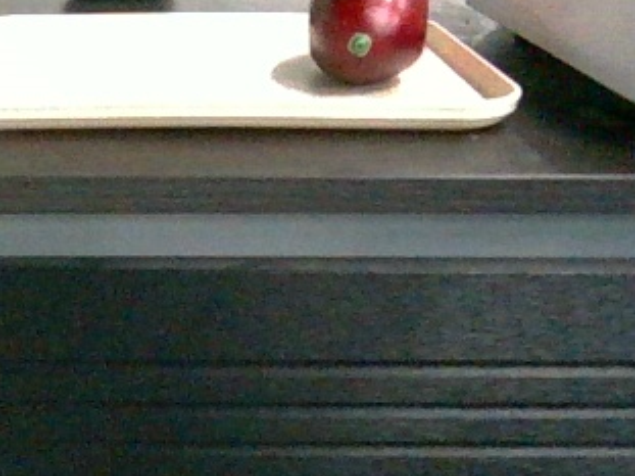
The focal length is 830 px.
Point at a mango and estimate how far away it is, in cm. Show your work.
Position in the image: (366, 25)
Endpoints: (308, 20), (427, 29)
Span in pixels = √((427 − 308)² + (29 − 20)²) = 119 px
Actual span ≈ 6.0 cm
Depth = focal length × actual span ÷ span in pixels = 830 × 6.0 ÷ 119 = 41.8 cm
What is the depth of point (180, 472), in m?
0.395
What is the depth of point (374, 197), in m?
0.330
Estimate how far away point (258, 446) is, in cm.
39.0
